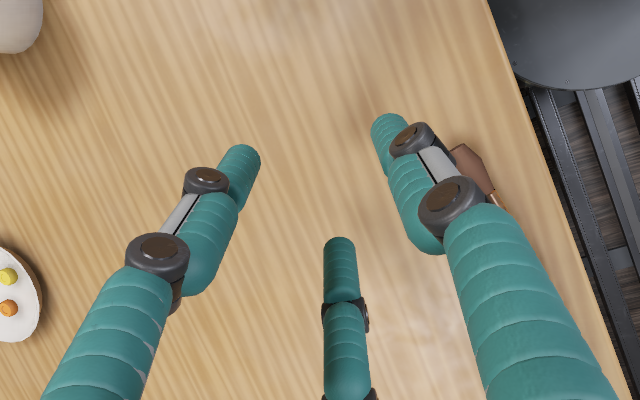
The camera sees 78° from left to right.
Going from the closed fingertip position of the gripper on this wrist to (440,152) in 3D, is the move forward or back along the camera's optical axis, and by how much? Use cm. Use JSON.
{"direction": "back", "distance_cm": 5.0}

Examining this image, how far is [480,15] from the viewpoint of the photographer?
8.64 inches

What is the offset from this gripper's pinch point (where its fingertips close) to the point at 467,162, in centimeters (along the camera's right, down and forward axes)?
(8.3, -2.0, 5.9)

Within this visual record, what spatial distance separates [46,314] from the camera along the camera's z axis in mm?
361

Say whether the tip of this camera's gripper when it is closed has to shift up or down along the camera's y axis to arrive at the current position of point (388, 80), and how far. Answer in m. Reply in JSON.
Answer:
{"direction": "up", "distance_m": 0.071}

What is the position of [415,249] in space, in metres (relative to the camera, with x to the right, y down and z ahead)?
(0.063, 0.033, 0.261)

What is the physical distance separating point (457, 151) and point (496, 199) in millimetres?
36

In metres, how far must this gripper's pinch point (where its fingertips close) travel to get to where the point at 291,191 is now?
0.108

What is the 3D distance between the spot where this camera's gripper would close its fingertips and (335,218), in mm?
104

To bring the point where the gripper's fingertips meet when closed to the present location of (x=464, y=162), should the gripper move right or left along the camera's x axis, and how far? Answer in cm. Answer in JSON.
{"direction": "right", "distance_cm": 8.1}

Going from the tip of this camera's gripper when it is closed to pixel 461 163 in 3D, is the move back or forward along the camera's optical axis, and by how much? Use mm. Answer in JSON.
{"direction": "forward", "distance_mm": 60}

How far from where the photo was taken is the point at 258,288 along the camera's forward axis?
298mm

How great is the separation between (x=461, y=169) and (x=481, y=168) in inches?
0.44

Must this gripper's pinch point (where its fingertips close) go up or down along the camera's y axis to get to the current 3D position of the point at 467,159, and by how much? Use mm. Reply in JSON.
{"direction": "up", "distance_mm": 22}

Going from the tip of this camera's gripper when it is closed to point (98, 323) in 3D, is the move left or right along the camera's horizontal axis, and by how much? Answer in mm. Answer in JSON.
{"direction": "left", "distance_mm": 45}

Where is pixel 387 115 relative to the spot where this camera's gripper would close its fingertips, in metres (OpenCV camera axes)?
(0.026, -0.033, -0.008)

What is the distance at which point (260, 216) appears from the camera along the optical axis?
0.283m

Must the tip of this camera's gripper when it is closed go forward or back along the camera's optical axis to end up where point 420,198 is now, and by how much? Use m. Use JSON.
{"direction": "back", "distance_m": 0.069}

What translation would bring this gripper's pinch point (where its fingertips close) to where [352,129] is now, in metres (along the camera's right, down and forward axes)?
(0.019, -0.044, 0.085)
